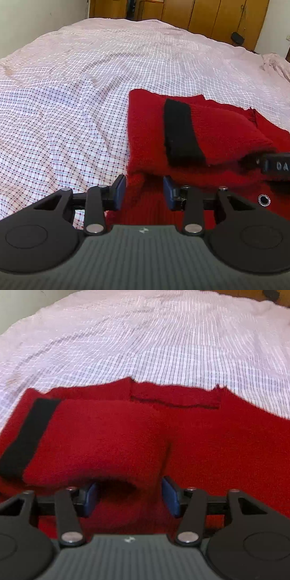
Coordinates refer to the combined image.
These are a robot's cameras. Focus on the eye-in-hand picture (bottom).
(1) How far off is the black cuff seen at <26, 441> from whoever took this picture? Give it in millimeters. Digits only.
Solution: 179
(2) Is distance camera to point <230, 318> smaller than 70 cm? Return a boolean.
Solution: true
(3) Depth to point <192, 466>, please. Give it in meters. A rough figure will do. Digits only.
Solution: 0.19
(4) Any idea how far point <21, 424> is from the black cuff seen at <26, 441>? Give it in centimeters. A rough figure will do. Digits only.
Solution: 3
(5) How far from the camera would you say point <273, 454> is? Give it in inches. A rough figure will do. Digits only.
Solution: 7
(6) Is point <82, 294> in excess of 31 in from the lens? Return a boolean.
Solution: true
